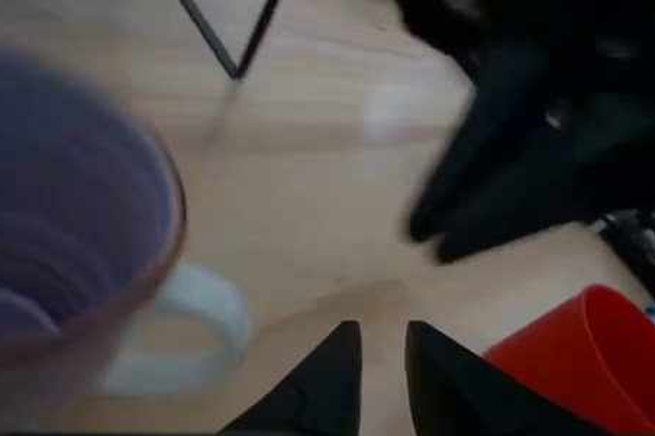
| camera range to the handle | 14.2 centimetres |
| TCP correction for the red cup | Right: 10.2 centimetres, then down: 5.6 centimetres |
| sideways offset of the handle from fingertips | Left: 5.2 centimetres |
| end effector to the red cup axial | 8.8 centimetres |
